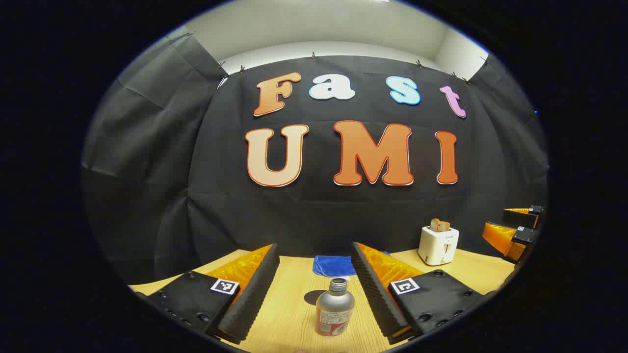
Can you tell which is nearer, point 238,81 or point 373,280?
point 373,280

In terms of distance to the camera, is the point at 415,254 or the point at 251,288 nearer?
the point at 251,288

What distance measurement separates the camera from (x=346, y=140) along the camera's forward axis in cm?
67.2

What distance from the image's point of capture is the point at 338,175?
2.162 ft

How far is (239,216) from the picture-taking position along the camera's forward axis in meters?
0.683

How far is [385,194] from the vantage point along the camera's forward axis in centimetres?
65.2

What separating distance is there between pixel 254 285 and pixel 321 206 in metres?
0.596

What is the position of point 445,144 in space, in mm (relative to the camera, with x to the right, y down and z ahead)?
(708, -207, 599)

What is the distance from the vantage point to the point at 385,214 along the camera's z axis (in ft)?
2.126

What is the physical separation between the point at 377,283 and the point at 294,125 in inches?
29.19

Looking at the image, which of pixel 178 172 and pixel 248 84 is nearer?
pixel 178 172

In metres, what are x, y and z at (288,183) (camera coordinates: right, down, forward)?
(-0.111, 0.021, 0.679)

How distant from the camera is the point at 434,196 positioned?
61.8cm

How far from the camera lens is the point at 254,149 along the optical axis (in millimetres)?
710

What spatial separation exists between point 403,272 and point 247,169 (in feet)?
2.429

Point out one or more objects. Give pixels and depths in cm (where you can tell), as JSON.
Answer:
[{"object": "pale wooden table", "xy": [294, 314]}, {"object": "folded blue cloth", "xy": [334, 265], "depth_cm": 55.2}, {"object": "white toaster", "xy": [438, 244], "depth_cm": 43.5}]

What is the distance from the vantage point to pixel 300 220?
0.663 metres

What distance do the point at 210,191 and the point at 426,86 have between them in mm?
1501
